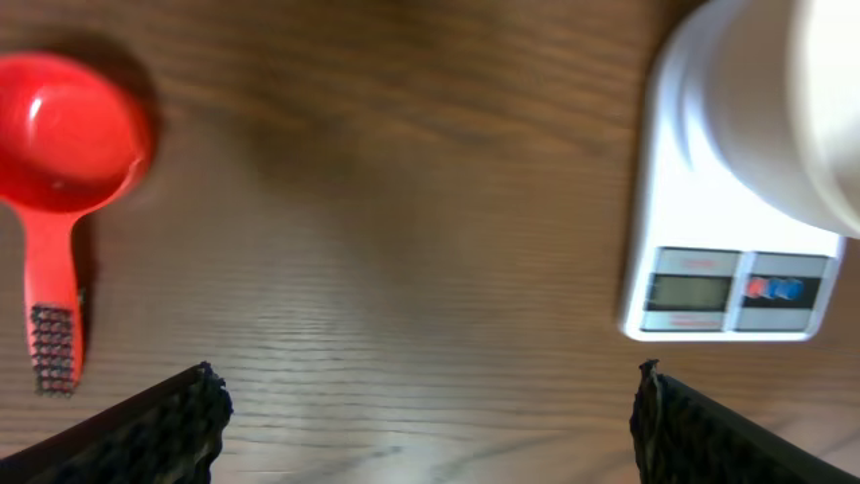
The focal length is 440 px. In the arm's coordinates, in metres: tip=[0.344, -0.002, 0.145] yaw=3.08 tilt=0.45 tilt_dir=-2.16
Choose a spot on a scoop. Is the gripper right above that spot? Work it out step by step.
Scoop: at (75, 143)
Spot straight below the gripper: (366, 284)
Gap right in the image ≈ -0.134 m
Gap up in the image ≈ 0.071 m
Image right, in the arm's axes = (cos(yaw), sin(yaw)) = (cos(3.08), sin(3.08)) = (-0.998, 0.062)
Image up, in the arm's axes = (-sin(yaw), cos(yaw)) = (-0.062, -0.998)
Move = gap right × image right + gap up × image up = -0.134 × (-0.998, 0.062) + 0.071 × (-0.062, -0.998) = (0.129, -0.079) m
New position = tip + move = (0.344, -0.002) + (0.129, -0.079) = (0.473, -0.081) m
Distance to move = √(0.129² + (-0.079)²) = 0.151 m
Lined up (within 0.02 m)? 0.151 ≥ 0.02, so no
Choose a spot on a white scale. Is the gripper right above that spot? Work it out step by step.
White scale: at (733, 268)
Spot straight below the gripper: (366, 284)
Gap right in the image ≈ 0.231 m
Gap up in the image ≈ 0.007 m
Image right, in the arm's axes = (cos(yaw), sin(yaw)) = (cos(3.08), sin(3.08)) = (-0.998, 0.062)
Image up, in the arm's axes = (-sin(yaw), cos(yaw)) = (-0.062, -0.998)
Move = gap right × image right + gap up × image up = 0.231 × (-0.998, 0.062) + 0.007 × (-0.062, -0.998) = (-0.231, 0.007) m
New position = tip + move = (0.344, -0.002) + (-0.231, 0.007) = (0.113, 0.005) m
Distance to move = √((-0.231)² + 0.007²) = 0.231 m
Lined up (within 0.02 m)? 0.231 ≥ 0.02, so no
